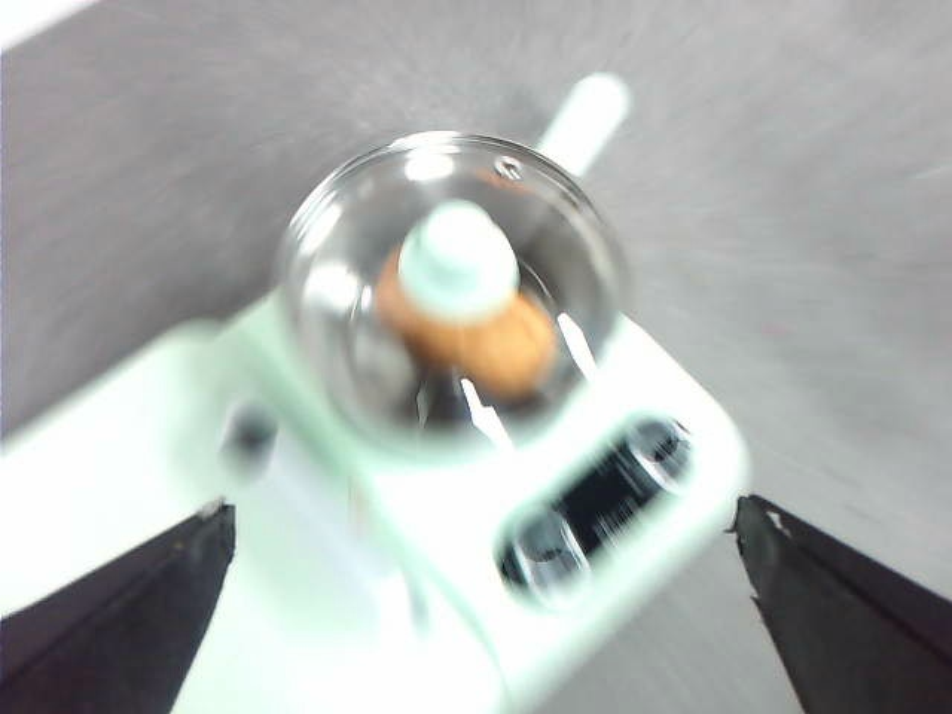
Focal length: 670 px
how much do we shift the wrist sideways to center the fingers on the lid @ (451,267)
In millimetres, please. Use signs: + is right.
-15

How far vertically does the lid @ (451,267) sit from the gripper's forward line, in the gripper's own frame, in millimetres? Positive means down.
-11

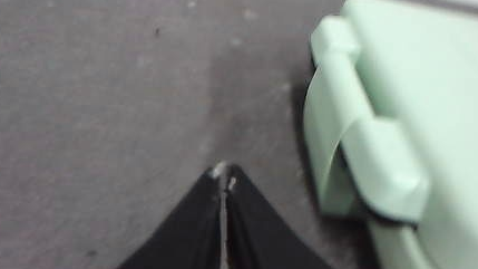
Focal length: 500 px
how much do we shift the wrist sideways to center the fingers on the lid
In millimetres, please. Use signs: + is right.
+114

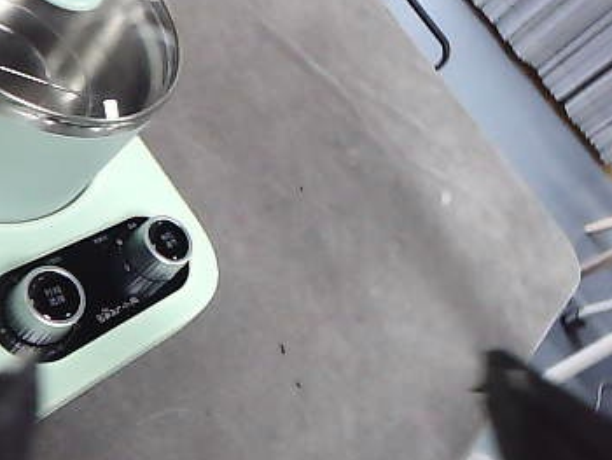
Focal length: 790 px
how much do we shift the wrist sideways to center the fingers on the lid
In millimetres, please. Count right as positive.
-107

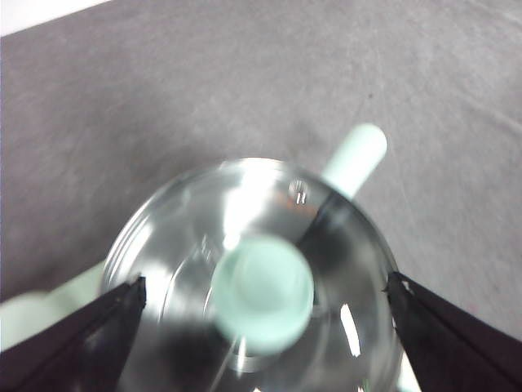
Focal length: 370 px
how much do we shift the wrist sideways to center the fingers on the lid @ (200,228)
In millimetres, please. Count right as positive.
-42

